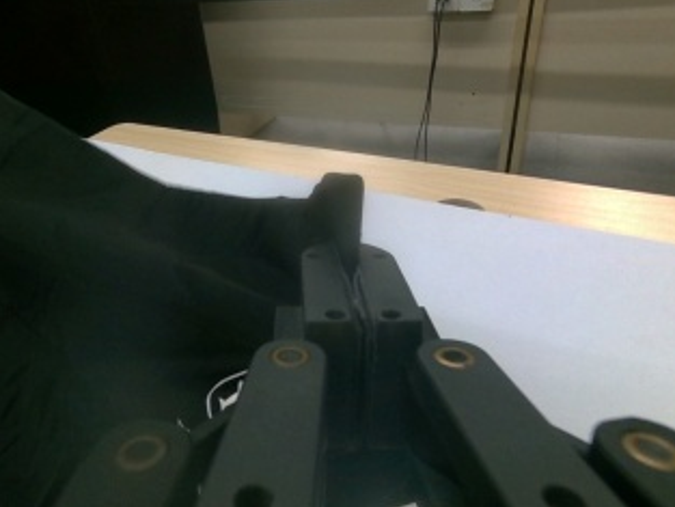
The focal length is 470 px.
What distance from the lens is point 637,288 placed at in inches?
12.12

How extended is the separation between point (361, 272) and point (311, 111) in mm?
1635

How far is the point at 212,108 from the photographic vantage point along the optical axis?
136.6 cm

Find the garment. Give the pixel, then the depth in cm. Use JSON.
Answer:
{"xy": [39, 294], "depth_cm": 19.4}

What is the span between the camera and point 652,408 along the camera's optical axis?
9.54 inches

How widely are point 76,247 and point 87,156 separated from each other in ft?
0.153

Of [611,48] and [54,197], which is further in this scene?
[611,48]

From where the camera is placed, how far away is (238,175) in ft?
1.560

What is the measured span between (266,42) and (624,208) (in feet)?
4.607

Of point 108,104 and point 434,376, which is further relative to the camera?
point 108,104

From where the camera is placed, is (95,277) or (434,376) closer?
(434,376)

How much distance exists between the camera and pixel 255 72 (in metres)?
1.632

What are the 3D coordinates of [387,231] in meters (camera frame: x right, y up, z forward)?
(0.039, 0.017, 0.378)

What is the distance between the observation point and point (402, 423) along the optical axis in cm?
8.3

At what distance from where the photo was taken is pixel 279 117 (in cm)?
172.6

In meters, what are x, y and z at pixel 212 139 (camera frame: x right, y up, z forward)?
(-0.164, 0.150, 0.603)

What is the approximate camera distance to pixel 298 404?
2.36 inches

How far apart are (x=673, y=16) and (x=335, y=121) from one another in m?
0.940
